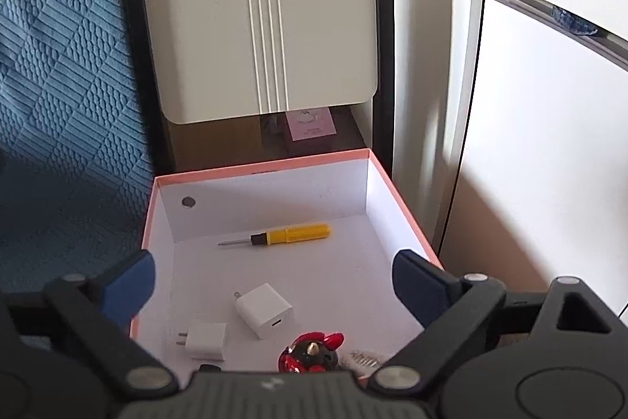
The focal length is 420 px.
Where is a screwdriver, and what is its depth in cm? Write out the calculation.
Location: (310, 232)
Edges: (218, 244), (330, 229)
Size in pixels = √((330 - 218)² + (244 - 229)²) = 113 px
Actual size ≈ 16.4 cm
Depth = focal length × actual size / size in pixels = 420 × 16.4 / 113 = 61.0 cm
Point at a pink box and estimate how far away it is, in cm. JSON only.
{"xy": [336, 281], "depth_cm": 53.2}
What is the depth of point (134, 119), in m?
0.55
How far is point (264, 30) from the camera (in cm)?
52.2
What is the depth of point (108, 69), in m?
0.52
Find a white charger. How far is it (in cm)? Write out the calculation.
Location: (262, 307)
Edges: (243, 320), (280, 295)
Size in pixels = √((280 - 243)² + (320 - 295)²) = 45 px
Actual size ≈ 5.2 cm
Depth = focal length × actual size / size in pixels = 420 × 5.2 / 45 = 48.5 cm
